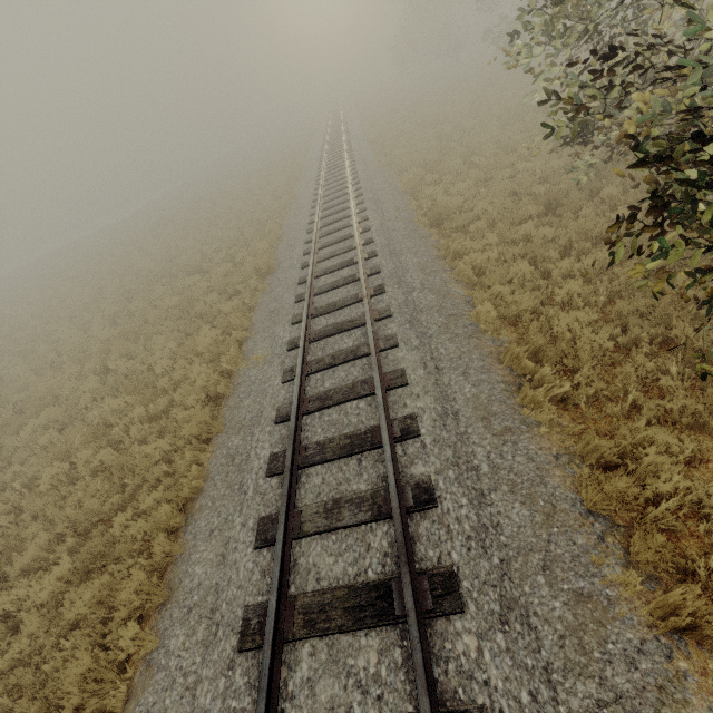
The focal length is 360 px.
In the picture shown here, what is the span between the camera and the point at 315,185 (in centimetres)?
1992

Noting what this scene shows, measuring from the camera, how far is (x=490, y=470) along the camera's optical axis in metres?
4.59

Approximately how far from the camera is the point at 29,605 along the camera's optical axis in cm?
577

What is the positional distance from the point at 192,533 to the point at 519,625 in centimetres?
468

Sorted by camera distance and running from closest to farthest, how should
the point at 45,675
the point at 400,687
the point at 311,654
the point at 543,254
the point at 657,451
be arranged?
1. the point at 400,687
2. the point at 311,654
3. the point at 657,451
4. the point at 45,675
5. the point at 543,254

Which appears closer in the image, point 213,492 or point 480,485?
point 480,485

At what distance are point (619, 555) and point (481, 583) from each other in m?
1.41

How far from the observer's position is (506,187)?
455 inches

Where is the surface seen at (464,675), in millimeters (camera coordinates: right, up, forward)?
(951, -2824, 3154)

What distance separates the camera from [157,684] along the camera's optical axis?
4109mm

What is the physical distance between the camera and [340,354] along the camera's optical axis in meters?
7.24

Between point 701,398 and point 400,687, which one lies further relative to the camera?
point 701,398

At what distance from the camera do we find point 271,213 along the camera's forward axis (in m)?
19.4

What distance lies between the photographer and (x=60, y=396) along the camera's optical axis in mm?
11938

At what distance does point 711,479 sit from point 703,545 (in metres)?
0.83

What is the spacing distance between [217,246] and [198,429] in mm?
14918

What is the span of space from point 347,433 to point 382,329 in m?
2.68

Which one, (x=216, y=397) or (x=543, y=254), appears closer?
(x=543, y=254)

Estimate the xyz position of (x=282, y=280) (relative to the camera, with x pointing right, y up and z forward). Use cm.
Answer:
(-246, 254, 1184)

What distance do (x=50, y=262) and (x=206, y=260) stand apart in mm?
34487

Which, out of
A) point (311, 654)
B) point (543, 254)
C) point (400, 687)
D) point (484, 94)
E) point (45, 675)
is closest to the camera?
point (400, 687)

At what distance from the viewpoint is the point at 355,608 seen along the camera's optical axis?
379 centimetres

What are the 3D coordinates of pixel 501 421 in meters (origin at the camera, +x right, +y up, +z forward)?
(2.06, -0.92, 5.05)
